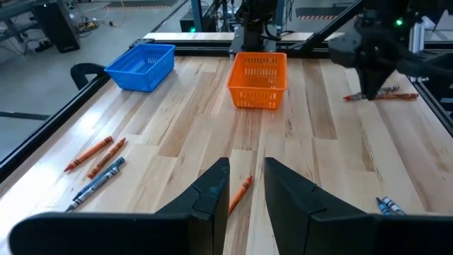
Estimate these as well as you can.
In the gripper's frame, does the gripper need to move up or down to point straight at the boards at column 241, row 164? Down.
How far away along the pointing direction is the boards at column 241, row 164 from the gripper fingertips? 23.0cm.
